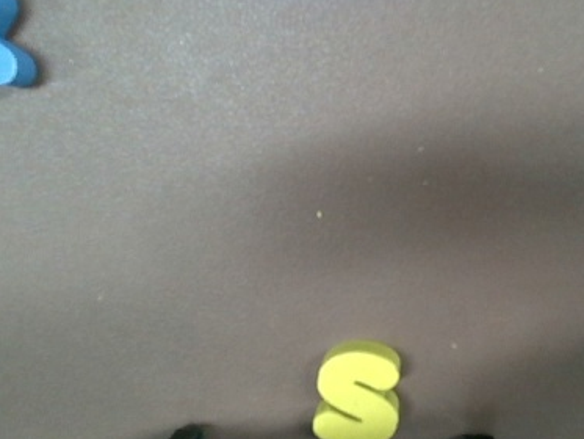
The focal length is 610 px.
Relative to the camera, the point at <396, 373> sits at a depth of 136 mm.
In camera coordinates, the point at <486, 156> has a depth of 134 mm.
The image puts the point at <558, 248> at a depth of 133 mm.
The depth of the point at <559, 63> is 128 mm.
The camera sees the point at <578, 190> at a depth of 131 mm.
The image puts the point at <483, 355> at a depth of 140 mm.
